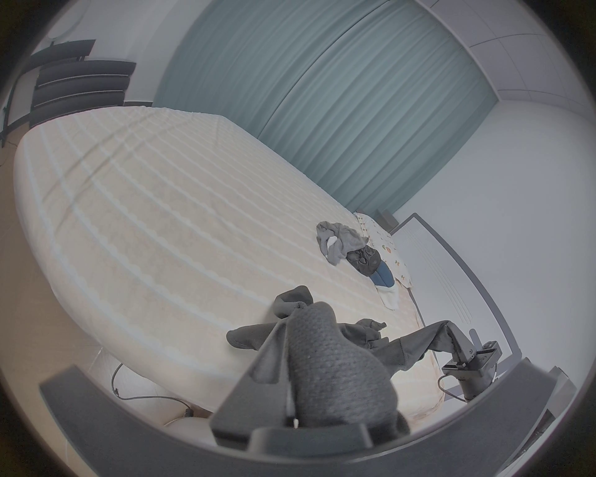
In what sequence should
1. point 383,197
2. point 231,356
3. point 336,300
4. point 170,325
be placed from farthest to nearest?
point 383,197, point 336,300, point 231,356, point 170,325

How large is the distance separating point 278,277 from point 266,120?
64.26 inches

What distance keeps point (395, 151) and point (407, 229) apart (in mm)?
805

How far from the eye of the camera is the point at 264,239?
44.7 centimetres

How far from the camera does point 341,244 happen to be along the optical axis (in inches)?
24.06

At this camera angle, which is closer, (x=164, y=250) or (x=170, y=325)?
(x=170, y=325)

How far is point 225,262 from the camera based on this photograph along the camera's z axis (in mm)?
318

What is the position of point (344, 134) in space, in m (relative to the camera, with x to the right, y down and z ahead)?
(0.462, -1.008, 1.366)

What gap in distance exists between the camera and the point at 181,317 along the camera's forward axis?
0.20m

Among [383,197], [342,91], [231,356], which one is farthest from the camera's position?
[383,197]

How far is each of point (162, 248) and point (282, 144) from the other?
5.204 ft

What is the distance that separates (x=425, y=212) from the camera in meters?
1.30

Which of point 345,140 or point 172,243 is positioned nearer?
point 172,243

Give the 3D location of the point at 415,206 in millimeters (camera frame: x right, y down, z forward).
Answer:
(1264, -340, 1467)

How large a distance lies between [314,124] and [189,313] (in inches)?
66.97

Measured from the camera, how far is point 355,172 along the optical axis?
1555 mm

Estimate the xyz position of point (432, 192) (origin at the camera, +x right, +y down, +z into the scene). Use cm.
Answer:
(140.1, -46.7, 132.8)

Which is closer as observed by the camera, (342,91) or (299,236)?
(299,236)

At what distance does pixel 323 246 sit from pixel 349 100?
149.2 cm

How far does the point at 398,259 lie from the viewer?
100.6 cm

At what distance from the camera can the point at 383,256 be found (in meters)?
0.96

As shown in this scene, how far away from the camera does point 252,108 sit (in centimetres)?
132.0

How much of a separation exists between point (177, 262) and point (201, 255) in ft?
0.17
